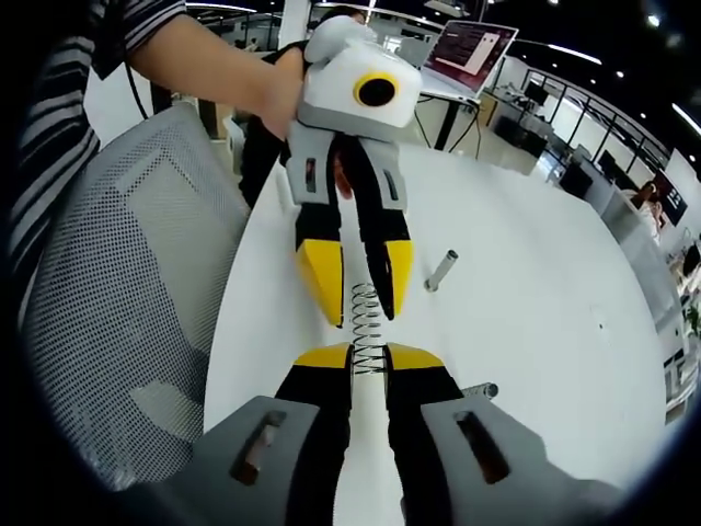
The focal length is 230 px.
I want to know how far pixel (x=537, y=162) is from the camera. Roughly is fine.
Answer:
329 centimeters
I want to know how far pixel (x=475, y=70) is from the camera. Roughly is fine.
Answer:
42 centimeters
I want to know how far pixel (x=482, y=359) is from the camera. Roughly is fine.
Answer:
20 centimeters
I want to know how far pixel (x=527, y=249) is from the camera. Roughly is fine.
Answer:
36 centimeters
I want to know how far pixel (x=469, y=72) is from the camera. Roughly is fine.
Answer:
44 centimeters
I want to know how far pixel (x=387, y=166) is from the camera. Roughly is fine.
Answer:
16 centimeters
